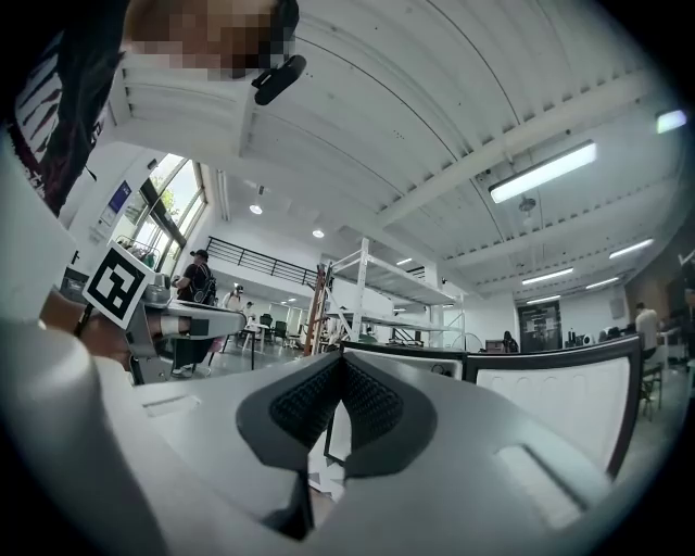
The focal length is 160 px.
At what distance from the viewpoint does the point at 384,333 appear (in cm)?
416.9

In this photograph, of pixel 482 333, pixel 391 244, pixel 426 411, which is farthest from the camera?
pixel 482 333

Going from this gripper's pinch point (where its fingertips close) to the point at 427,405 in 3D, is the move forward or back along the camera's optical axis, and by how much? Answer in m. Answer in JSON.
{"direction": "back", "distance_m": 0.057}

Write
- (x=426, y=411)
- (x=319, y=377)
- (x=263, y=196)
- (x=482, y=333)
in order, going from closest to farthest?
(x=426, y=411) < (x=319, y=377) < (x=482, y=333) < (x=263, y=196)

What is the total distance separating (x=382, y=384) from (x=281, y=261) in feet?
22.369

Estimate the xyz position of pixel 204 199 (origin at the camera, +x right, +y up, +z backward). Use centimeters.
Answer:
(-507.3, 267.0, -452.4)

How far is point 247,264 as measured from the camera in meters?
5.848

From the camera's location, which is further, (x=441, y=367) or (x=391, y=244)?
(x=391, y=244)

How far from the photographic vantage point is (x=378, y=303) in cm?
524.5

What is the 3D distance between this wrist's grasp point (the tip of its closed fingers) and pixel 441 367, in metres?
0.644

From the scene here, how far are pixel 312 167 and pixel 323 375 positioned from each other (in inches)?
79.44

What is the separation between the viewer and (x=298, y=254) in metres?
6.640

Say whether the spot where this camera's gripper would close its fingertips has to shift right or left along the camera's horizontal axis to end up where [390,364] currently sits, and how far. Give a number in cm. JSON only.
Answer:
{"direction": "right", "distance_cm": 3.4}

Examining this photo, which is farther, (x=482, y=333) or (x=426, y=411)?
(x=482, y=333)

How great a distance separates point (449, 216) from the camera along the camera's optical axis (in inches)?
78.35

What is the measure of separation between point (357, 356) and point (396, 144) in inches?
69.63

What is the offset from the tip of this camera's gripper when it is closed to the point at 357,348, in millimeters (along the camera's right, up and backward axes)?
(49, -202, -421)

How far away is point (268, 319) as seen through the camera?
5.112 m

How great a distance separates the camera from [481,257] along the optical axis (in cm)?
246.3

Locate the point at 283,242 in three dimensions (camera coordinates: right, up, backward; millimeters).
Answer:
(-2533, 1260, -6458)

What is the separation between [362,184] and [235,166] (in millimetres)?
1451

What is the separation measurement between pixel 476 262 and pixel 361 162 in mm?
2671

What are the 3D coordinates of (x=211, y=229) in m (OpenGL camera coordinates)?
(-5.377, 1.747, -5.374)

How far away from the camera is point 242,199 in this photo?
472.5 cm

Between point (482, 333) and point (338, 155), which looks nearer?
point (338, 155)

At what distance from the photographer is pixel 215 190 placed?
14.373 ft

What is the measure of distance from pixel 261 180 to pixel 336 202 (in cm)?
91.2
